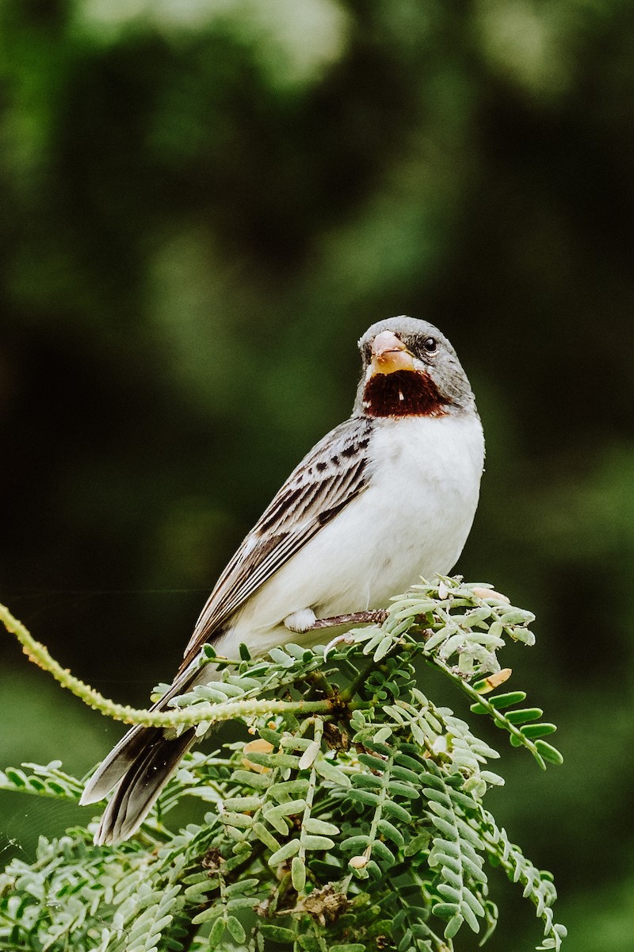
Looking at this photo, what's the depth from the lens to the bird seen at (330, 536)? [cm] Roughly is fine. 27 cm
